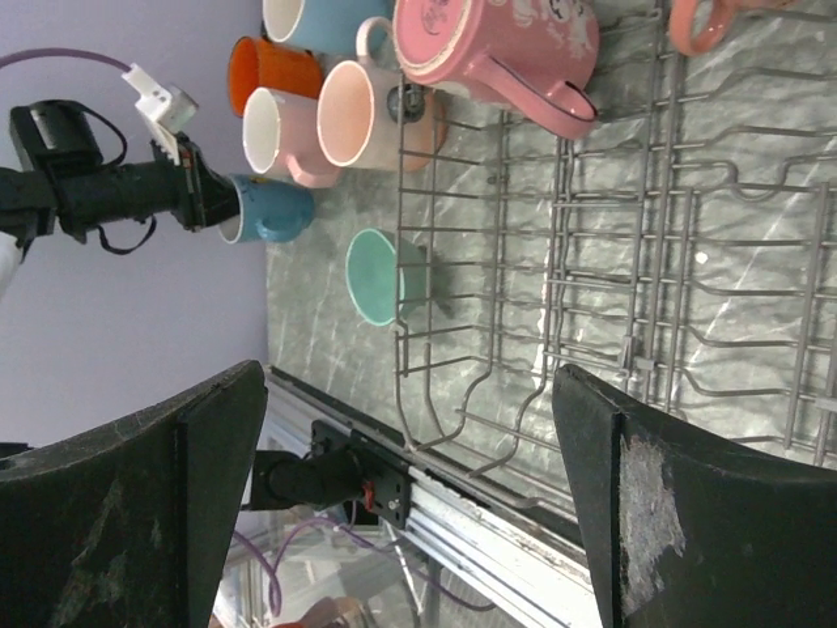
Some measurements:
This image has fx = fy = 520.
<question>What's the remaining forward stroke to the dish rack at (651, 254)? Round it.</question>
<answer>17 centimeters</answer>
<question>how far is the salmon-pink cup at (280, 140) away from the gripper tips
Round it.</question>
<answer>41 centimeters</answer>
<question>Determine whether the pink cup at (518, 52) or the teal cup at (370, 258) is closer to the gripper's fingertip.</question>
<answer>The pink cup</answer>
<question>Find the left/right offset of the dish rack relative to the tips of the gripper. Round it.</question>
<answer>16 centimeters to the right</answer>
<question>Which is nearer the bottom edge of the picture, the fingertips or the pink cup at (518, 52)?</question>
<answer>The fingertips</answer>
